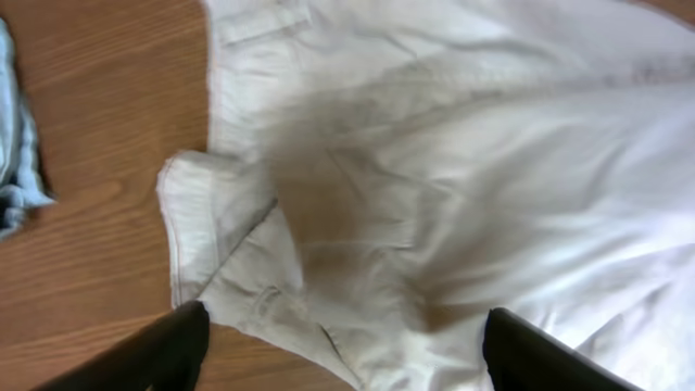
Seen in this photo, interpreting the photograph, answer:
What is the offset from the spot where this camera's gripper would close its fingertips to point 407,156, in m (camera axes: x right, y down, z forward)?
(0.045, -0.063, 0.172)

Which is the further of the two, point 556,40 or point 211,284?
point 211,284

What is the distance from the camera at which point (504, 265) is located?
278 mm

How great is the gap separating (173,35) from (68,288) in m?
0.245

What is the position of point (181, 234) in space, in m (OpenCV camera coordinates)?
(-0.136, 0.031, 0.286)

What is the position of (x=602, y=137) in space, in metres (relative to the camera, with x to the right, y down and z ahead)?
(0.182, -0.042, 0.252)

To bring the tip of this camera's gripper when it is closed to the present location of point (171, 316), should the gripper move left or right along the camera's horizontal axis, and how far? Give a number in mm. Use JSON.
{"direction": "left", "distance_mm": 40}

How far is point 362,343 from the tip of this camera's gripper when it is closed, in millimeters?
229

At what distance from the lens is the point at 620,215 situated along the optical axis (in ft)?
0.860

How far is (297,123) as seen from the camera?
269 millimetres

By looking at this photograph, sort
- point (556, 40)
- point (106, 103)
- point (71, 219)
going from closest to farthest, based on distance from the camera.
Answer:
point (556, 40), point (106, 103), point (71, 219)

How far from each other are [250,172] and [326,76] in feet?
0.311

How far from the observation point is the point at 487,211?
270mm

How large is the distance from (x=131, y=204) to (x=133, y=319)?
109 millimetres

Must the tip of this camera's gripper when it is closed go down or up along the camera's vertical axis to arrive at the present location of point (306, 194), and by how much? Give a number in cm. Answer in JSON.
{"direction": "up", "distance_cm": 3.5}

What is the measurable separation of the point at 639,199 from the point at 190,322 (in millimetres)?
308

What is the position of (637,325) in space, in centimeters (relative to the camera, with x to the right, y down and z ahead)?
(23.0, 10.3, 27.8)

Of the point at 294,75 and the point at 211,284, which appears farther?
the point at 211,284

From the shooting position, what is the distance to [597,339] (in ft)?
0.932

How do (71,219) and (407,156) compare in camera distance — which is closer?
(407,156)

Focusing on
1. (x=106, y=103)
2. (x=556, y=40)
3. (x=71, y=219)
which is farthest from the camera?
(x=71, y=219)

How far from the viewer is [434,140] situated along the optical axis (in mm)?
263

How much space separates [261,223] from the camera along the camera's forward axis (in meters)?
0.288

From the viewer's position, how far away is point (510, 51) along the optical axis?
0.805 ft

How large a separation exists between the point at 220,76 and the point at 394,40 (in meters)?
0.132

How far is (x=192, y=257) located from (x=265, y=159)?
0.108 meters

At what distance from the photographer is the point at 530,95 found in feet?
0.821
